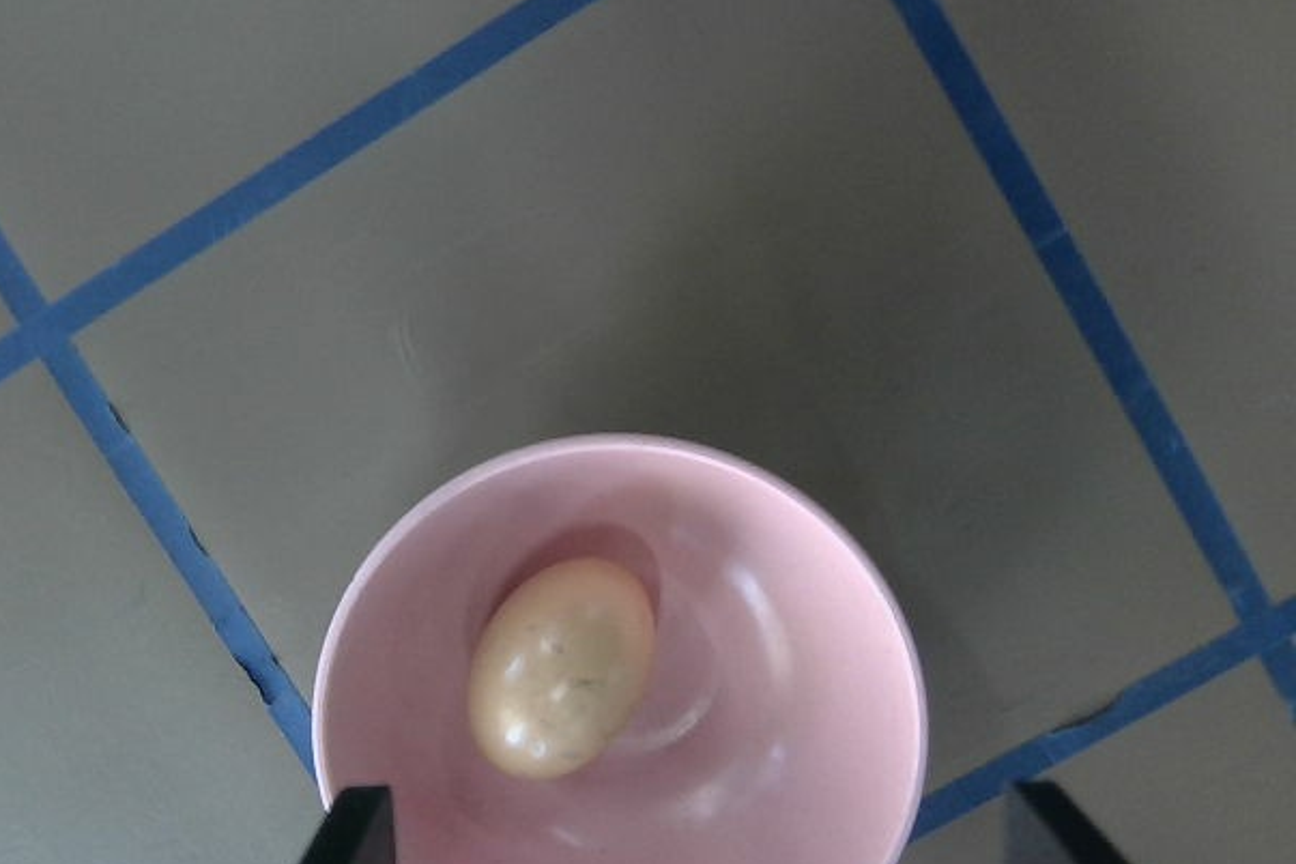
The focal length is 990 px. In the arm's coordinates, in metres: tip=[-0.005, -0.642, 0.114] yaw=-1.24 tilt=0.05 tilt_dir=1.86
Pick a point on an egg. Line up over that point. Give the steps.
Egg: at (559, 667)
Spot straight below the gripper: (679, 627)
Error right in the image ≈ -0.029 m
Error up in the image ≈ -0.004 m
Image right, in the arm's axes = (cos(yaw), sin(yaw)) = (cos(-1.24), sin(-1.24)) = (0.325, -0.946)
Image up, in the arm's axes = (-sin(yaw), cos(yaw)) = (0.946, 0.325)
Move = error right × image right + error up × image up = -0.029 × (0.325, -0.946) + (-0.004) × (0.946, 0.325) = (-0.013, 0.026) m
New position = tip + move = (-0.005, -0.642) + (-0.013, 0.026) = (-0.018, -0.616) m
Length of the move = √((-0.013)² + 0.026²) = 0.029 m
Lined up before moving (within 0.02 m)? 0.029 ≥ 0.02, so no
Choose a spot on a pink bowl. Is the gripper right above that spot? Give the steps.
Pink bowl: at (802, 574)
Spot straight below the gripper: (679, 627)
Error right in the image ≈ 0.030 m
Error up in the image ≈ 0.019 m
Image right, in the arm's axes = (cos(yaw), sin(yaw)) = (cos(-1.24), sin(-1.24)) = (0.325, -0.946)
Image up, in the arm's axes = (-sin(yaw), cos(yaw)) = (0.946, 0.325)
Move = error right × image right + error up × image up = 0.030 × (0.325, -0.946) + 0.019 × (0.946, 0.325) = (0.028, -0.022) m
New position = tip + move = (-0.005, -0.642) + (0.028, -0.022) = (0.023, -0.664) m
Length of the move = √(0.028² + (-0.022)²) = 0.036 m
Lined up (within 0.02 m)? 0.036 ≥ 0.02, so no
